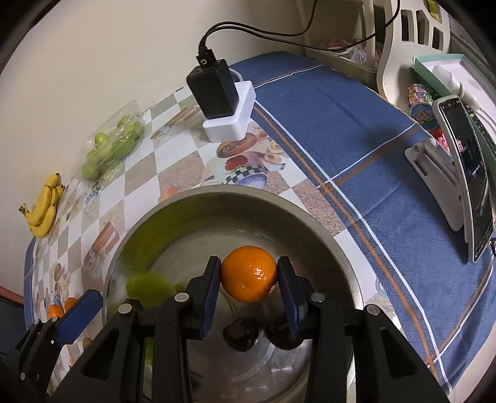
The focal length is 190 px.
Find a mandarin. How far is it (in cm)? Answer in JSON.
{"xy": [248, 273], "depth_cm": 10.5}
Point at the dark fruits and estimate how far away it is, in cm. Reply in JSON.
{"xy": [240, 333], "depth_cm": 11.6}
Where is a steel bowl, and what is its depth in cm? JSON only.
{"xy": [325, 236], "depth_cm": 11.9}
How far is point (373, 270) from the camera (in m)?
0.126
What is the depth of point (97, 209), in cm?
25.5
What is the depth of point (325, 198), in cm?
16.3
